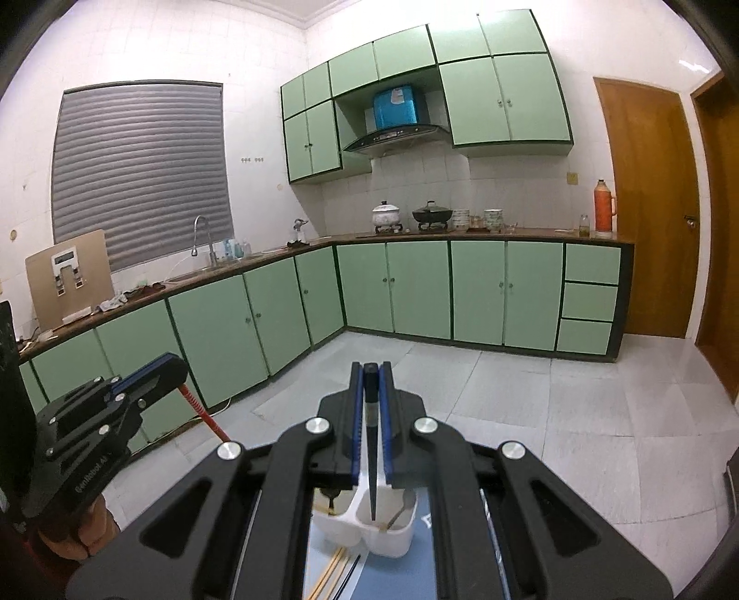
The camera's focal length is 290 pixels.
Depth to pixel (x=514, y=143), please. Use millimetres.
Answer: Depth: 1360 mm.
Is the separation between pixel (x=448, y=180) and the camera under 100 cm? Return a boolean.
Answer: False
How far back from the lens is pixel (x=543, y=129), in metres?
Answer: Somewhere near 1.200 m.
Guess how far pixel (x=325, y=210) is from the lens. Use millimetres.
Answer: Around 2818 mm.
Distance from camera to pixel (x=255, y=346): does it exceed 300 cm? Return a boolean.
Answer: False
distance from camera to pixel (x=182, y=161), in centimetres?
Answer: Depth: 153.3 cm.
